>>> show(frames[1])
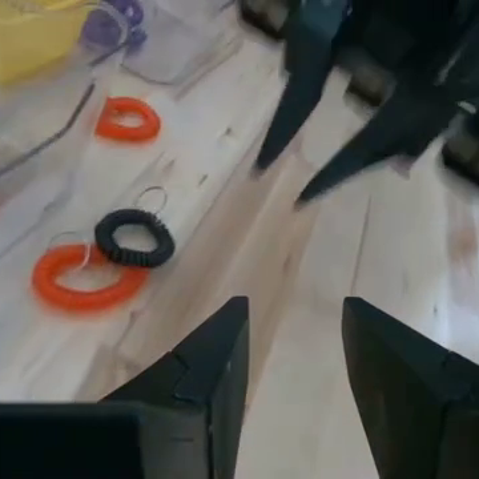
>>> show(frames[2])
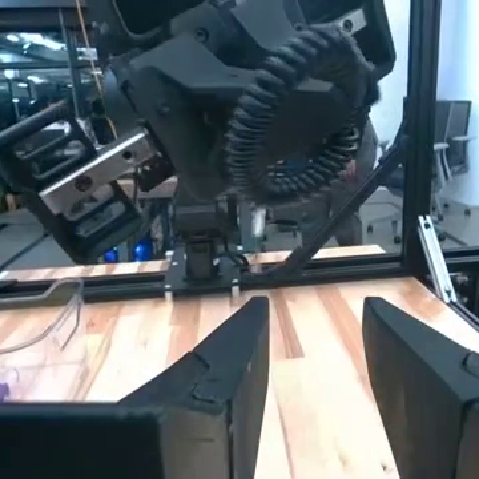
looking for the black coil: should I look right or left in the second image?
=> Right
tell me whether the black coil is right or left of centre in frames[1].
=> Left
